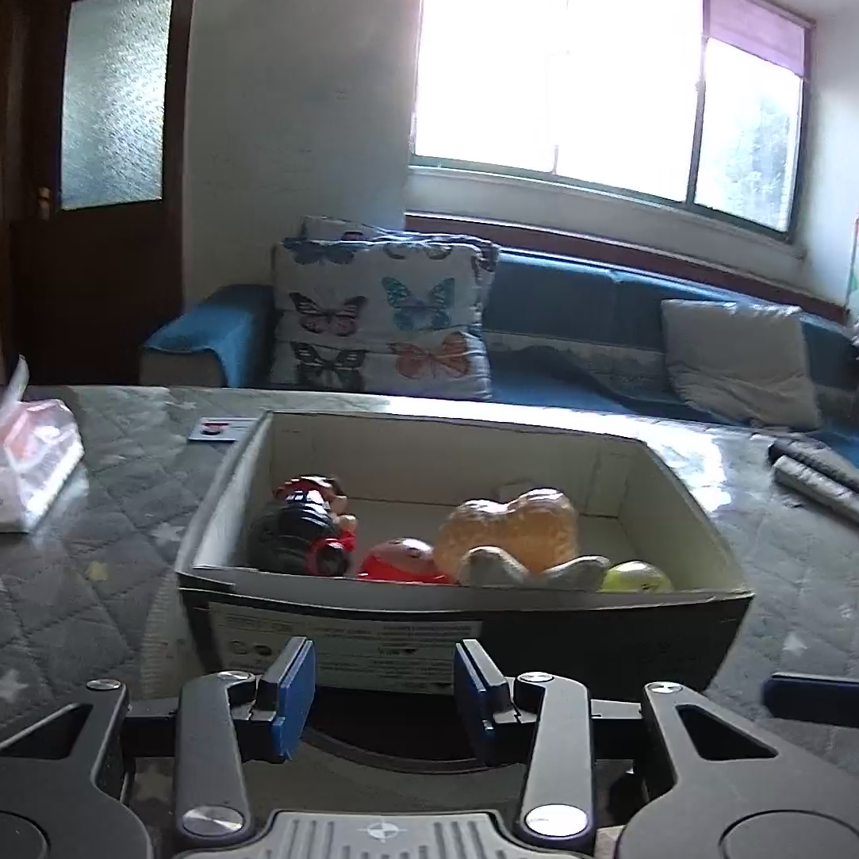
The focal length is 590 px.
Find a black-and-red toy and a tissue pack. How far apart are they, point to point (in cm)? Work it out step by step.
Black-and-red toy: at (302, 536), depth ≈ 31.2 cm
Tissue pack: at (9, 469), depth ≈ 35.2 cm
Difference across the image ≈ 22.3 cm
Depth difference = 35.2 - 31.2 = 4.0 cm
Straight-line distance = √(difference across the image² + depth difference²) = √(22.3² + 4.0²) = 22.7 cm
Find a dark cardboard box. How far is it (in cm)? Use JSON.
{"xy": [619, 461], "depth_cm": 41.9}
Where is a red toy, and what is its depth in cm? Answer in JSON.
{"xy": [401, 560], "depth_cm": 30.0}
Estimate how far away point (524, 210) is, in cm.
227.7
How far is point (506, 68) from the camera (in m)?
2.076
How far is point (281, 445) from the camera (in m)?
0.417
